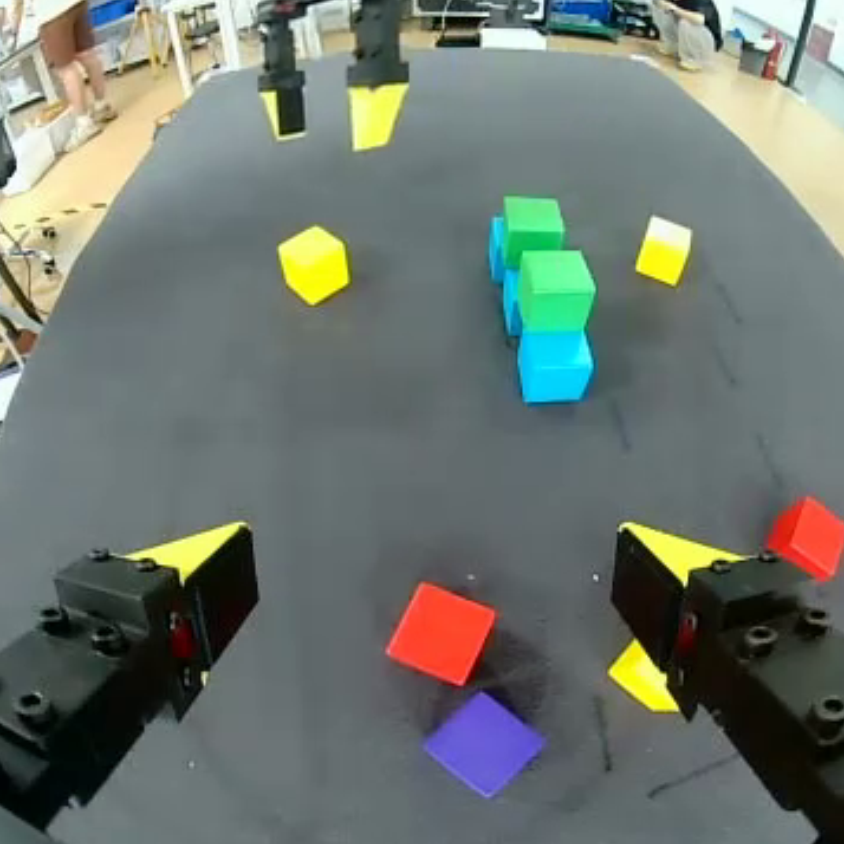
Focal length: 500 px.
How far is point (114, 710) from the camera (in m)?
0.043
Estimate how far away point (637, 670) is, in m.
0.158
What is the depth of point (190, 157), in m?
0.430
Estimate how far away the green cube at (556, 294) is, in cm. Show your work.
Actual size ~ 3.9 cm
Edge pixels: (556, 251), (556, 332)
Size in the image = 332 - 251 = 81 px
Distance from the camera = focal length * actual size / size in the image = 500 * 3.9 / 81 = 24.1 cm
